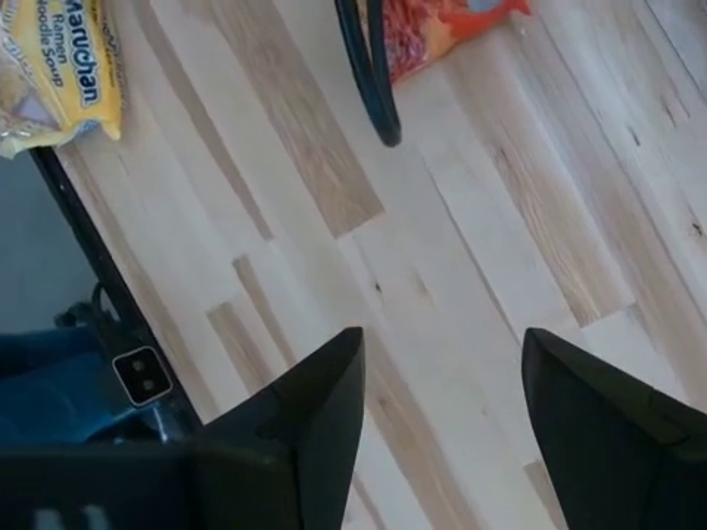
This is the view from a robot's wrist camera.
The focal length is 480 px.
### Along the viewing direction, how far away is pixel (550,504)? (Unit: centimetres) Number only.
36.0

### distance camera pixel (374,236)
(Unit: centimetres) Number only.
37.4

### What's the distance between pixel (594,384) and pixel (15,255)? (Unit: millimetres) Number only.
1575

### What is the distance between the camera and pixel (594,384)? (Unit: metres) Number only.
0.072

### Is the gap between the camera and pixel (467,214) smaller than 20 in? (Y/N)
Y.

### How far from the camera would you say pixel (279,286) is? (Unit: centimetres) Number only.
40.1

